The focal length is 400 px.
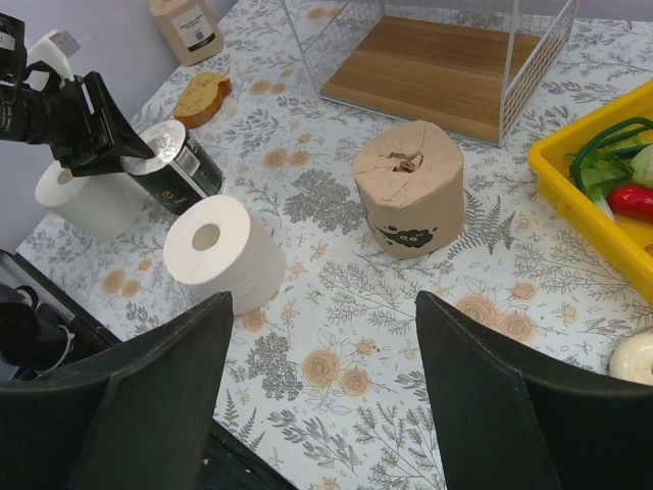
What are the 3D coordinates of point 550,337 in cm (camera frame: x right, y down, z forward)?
(21.4, 8.4, 38.0)

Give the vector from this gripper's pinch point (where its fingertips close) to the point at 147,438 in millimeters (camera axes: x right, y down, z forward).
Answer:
(-35, 19, -70)

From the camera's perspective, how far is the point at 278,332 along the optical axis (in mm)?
471

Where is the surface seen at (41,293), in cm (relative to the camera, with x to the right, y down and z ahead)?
(-45.4, 7.0, 63.0)

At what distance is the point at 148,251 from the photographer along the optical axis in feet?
1.96

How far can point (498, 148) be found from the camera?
19.57 inches

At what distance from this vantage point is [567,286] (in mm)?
397

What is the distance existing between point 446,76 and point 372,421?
1.523 feet

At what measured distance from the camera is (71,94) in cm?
45.6

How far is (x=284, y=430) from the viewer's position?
416 millimetres

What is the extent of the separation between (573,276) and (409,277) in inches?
6.46

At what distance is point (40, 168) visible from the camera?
0.71m

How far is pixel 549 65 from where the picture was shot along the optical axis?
1.709 ft

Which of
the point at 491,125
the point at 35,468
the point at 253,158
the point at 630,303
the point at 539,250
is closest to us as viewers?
the point at 35,468

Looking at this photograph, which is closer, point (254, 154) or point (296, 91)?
point (254, 154)

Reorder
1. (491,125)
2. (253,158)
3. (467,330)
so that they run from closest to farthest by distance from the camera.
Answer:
(467,330), (491,125), (253,158)

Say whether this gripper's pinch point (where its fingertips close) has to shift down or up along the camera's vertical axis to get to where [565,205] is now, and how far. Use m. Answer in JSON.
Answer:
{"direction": "up", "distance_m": 0.064}

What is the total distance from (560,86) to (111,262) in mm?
680

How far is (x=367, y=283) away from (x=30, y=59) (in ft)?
1.55

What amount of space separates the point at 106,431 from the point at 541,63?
580 mm

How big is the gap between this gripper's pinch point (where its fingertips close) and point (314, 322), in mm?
320

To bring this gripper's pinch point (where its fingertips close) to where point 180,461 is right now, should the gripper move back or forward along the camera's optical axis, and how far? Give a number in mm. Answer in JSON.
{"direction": "back", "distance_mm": 52}

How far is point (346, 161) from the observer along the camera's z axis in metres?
0.56

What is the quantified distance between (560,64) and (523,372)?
59.5 centimetres

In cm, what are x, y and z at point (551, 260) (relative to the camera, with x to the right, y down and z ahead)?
(23.3, 1.2, 41.4)

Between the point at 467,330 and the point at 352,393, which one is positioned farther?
the point at 352,393
